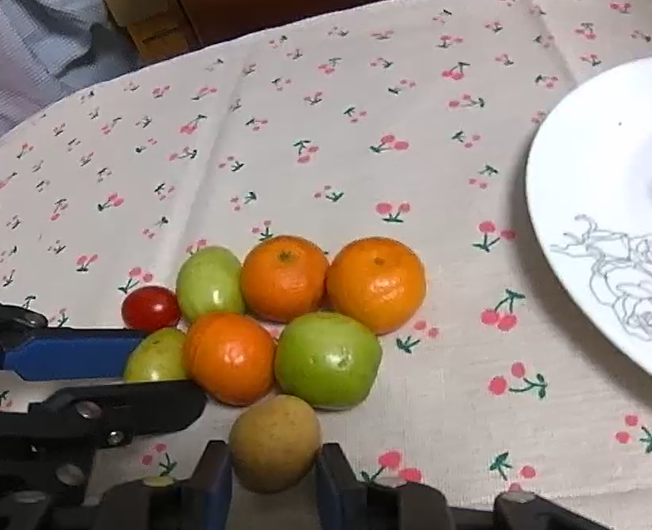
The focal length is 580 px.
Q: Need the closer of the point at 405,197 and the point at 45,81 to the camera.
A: the point at 405,197
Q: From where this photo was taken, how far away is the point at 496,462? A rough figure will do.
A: roughly 155 mm
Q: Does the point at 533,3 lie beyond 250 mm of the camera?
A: yep
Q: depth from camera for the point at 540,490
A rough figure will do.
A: roughly 146 mm
